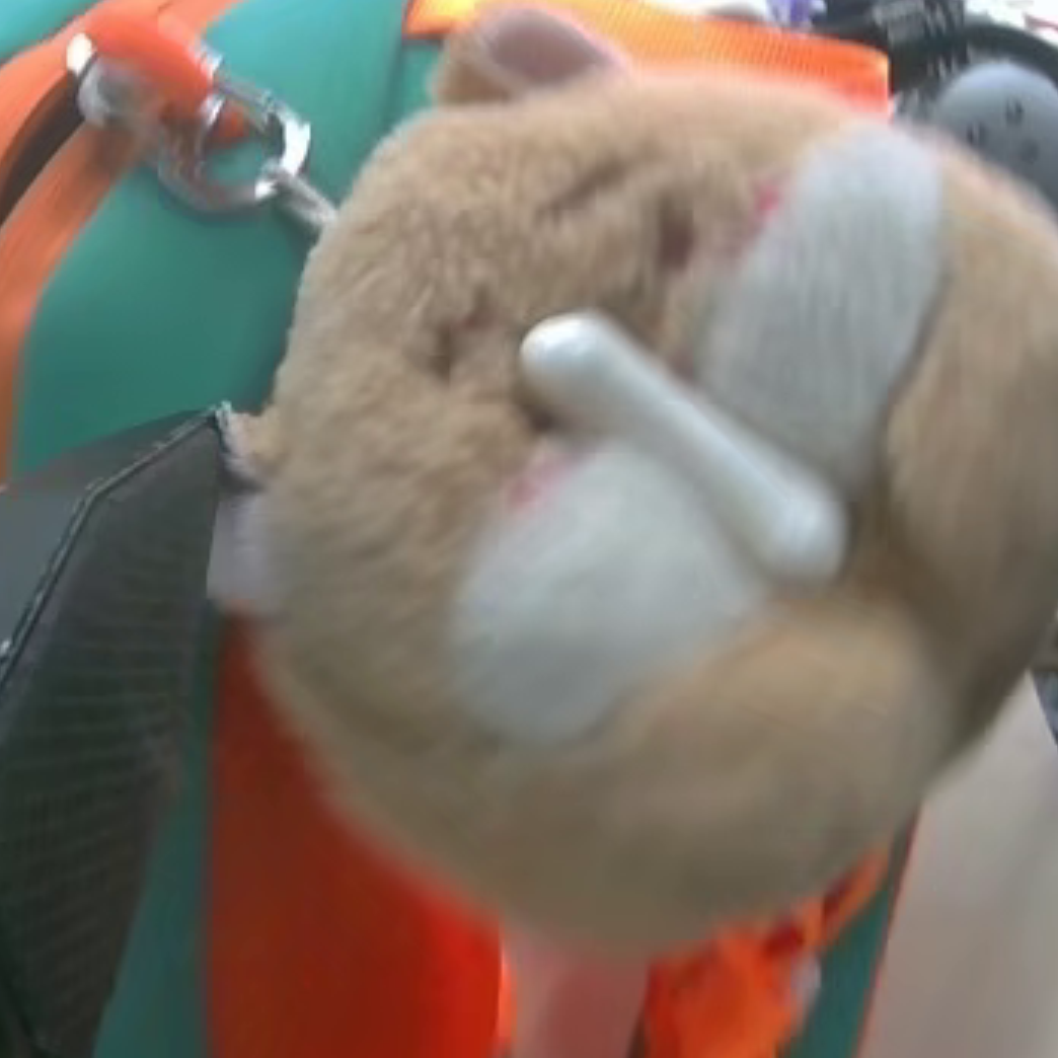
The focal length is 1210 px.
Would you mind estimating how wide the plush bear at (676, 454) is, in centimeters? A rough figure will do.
around 6cm

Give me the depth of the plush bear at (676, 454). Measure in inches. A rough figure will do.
around 3in

